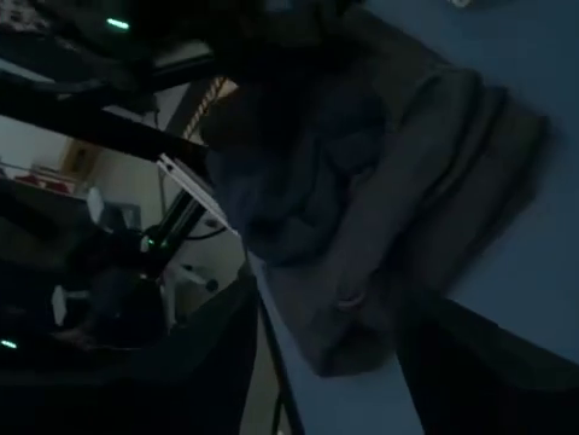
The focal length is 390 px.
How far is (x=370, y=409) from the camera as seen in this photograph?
316 mm

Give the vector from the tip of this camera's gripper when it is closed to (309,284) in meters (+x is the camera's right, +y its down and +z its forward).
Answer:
(0.005, 0.032, 0.188)

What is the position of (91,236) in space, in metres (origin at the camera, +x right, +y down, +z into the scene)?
(-0.324, 0.031, 0.636)

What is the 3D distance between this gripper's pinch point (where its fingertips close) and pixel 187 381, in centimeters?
6.2

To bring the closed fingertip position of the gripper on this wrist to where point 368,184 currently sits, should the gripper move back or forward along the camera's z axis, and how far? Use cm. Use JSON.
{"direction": "forward", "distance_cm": 16.8}

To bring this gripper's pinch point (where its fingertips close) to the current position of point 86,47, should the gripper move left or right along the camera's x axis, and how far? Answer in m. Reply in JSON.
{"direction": "left", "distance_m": 0.146}

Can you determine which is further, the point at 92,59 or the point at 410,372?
the point at 92,59

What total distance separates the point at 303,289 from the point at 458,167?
143mm

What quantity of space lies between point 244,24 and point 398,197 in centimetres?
18.3

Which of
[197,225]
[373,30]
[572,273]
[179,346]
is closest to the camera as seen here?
[179,346]

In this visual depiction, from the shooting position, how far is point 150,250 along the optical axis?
68.0cm

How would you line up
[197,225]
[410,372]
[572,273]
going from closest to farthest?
[410,372] → [572,273] → [197,225]

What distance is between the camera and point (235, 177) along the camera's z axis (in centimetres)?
31.1

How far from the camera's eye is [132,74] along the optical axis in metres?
0.280

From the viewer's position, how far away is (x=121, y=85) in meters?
0.285

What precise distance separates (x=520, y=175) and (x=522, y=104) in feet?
0.176

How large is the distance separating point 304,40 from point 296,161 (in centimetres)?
10.5

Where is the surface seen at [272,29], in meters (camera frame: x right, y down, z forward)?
(-0.014, -0.151, 0.314)

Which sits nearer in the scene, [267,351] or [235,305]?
[235,305]

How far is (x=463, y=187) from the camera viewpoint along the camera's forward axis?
10.57 inches

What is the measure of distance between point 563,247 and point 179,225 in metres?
0.539

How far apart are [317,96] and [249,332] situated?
0.823 feet

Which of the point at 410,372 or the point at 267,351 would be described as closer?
the point at 410,372

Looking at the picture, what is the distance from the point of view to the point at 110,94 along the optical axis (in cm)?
43.9

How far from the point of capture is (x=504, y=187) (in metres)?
0.259

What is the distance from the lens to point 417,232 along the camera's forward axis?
282 mm

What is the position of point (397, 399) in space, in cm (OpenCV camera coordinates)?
(8.3, 14.0, 30.0)
